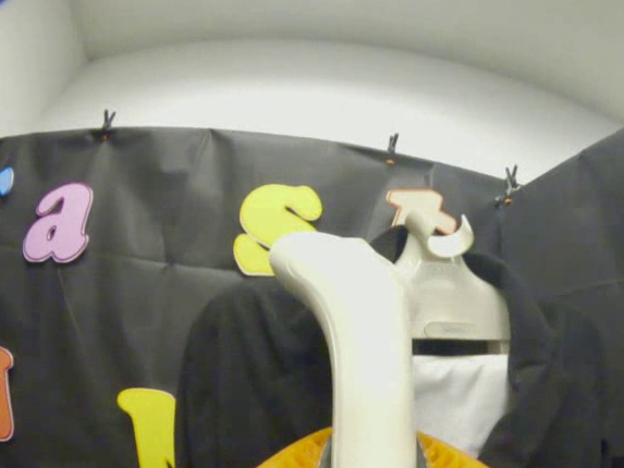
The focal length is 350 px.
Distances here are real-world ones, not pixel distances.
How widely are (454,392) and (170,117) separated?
1150 millimetres

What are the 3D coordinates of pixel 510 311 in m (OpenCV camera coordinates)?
(0.172, 0.074, 0.264)

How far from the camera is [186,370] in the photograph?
0.249 metres

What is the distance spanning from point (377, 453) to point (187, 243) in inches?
29.72

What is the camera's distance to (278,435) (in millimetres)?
203

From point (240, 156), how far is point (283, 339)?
73.6cm

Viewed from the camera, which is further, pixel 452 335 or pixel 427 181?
pixel 427 181

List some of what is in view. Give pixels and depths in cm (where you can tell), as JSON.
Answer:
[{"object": "pale hanger", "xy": [442, 292]}, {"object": "white shirt", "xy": [464, 402], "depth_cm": 21.7}, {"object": "dark jacket", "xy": [242, 385], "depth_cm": 22.8}, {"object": "cream-white garment steamer", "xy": [365, 385]}]

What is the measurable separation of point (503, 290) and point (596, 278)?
46.2 centimetres

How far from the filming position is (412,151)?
3.284ft

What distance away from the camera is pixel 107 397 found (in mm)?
590

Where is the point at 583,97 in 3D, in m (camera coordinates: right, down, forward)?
(1.722, -1.209, 1.683)

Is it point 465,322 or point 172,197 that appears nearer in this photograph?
point 465,322

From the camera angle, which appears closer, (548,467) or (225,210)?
(548,467)

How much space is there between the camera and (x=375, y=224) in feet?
2.858

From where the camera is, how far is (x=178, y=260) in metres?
0.755

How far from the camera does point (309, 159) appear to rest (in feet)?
2.986

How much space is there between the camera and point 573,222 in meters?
0.634
